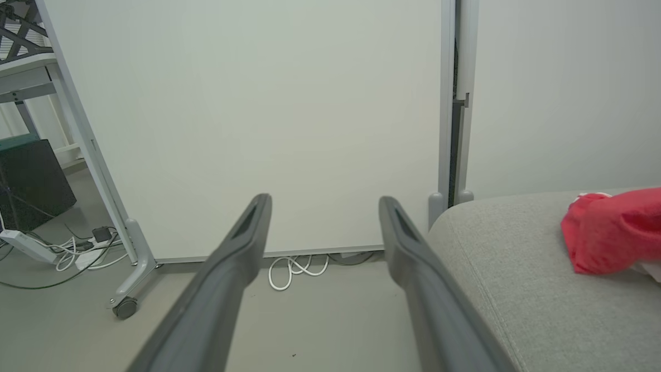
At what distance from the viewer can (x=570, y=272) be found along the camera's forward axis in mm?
286

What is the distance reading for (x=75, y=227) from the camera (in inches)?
60.68

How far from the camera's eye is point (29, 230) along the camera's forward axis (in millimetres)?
1522

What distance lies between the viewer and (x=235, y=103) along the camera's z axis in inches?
27.60

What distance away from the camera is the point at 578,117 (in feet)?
2.149

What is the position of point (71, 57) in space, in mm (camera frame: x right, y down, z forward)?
(-681, -338, 678)

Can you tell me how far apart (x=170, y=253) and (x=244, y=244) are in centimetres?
100.6

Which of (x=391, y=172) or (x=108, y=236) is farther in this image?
(x=108, y=236)

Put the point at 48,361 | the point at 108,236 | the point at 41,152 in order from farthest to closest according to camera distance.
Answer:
the point at 41,152, the point at 108,236, the point at 48,361

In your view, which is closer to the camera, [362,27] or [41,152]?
[362,27]

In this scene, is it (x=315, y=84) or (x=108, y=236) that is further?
(x=108, y=236)

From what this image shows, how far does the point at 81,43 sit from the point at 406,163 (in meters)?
0.898

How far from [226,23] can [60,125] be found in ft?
8.784

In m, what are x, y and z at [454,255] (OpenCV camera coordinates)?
(0.181, 0.102, 0.397)

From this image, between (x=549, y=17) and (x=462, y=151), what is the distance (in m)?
0.338

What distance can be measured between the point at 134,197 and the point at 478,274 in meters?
0.943

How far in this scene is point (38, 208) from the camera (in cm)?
158.7

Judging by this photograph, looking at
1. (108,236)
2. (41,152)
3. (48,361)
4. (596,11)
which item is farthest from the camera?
(41,152)

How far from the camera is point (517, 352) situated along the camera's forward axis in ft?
0.790

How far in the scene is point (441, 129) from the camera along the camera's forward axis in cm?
69.6

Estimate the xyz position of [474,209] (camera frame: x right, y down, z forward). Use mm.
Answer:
(245, 41, 463)

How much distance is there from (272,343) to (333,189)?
427 millimetres

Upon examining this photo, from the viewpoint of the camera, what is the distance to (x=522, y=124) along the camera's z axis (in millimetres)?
674
